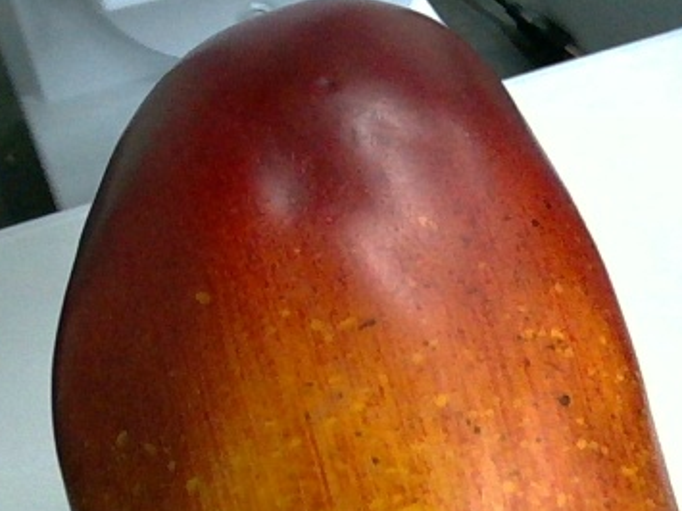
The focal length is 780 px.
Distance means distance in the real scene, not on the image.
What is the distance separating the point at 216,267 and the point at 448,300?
2.0 cm

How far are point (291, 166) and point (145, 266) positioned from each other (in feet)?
0.053

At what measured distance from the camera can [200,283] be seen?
0.220 feet

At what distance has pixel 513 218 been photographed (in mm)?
72

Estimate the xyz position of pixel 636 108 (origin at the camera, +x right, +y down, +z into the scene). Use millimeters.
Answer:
(112, -56, 306)

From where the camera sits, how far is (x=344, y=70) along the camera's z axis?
7.8cm

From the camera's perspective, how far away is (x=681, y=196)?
0.285 meters

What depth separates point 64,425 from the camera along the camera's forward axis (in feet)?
0.239

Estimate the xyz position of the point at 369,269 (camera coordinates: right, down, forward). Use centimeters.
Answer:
(0.2, 0.1, 6.6)

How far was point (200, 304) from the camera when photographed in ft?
0.218

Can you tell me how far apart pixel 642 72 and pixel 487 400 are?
286 millimetres

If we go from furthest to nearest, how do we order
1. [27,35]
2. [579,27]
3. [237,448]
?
1. [579,27]
2. [27,35]
3. [237,448]

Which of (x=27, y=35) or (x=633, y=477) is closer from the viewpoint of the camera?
(x=633, y=477)

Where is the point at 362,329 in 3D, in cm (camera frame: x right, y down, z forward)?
(0.2, 0.6, 6.4)

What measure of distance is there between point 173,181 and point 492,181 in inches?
1.16

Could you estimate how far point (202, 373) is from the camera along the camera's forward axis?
0.212 feet

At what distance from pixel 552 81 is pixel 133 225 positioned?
0.863 ft

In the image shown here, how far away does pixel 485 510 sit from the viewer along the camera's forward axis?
61 millimetres

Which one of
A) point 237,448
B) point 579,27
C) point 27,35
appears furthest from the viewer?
point 579,27

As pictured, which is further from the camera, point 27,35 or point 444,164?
point 27,35

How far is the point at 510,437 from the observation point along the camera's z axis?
0.063 m

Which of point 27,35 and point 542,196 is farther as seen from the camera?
point 27,35
